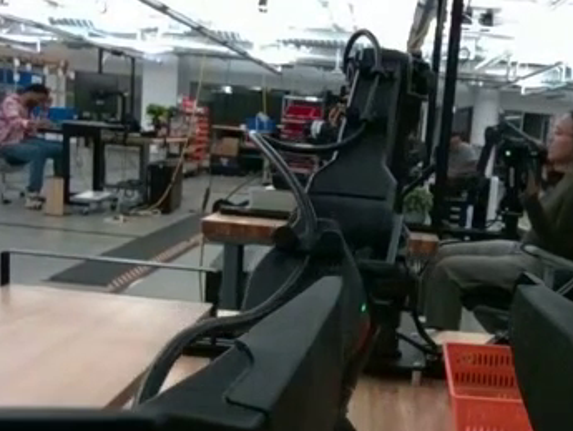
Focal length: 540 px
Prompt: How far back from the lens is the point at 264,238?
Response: about 1.78 m

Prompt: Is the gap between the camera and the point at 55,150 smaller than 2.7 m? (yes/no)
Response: no

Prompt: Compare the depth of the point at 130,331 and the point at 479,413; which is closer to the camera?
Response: the point at 130,331

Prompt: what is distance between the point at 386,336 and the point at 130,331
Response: about 0.38 m

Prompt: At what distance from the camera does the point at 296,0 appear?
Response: about 4.84 m

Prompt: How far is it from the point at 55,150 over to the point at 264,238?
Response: about 3.94 m

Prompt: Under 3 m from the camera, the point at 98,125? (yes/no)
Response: no

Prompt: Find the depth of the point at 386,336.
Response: about 0.72 m

